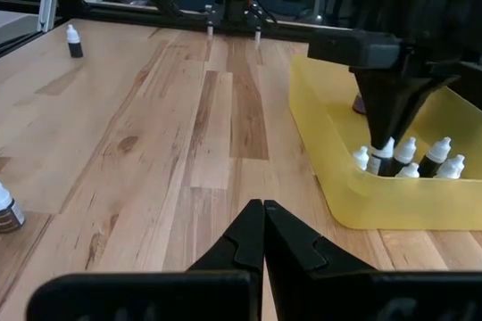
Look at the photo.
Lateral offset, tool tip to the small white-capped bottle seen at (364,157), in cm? right by 10.9 centimeters
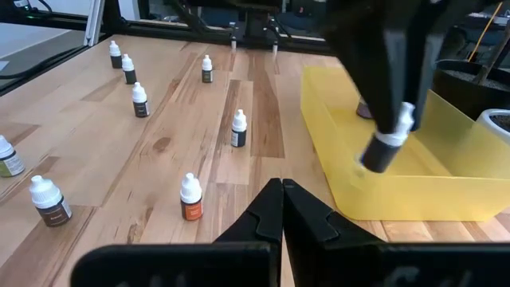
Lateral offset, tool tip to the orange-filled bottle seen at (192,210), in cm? left by 6.6 centimeters
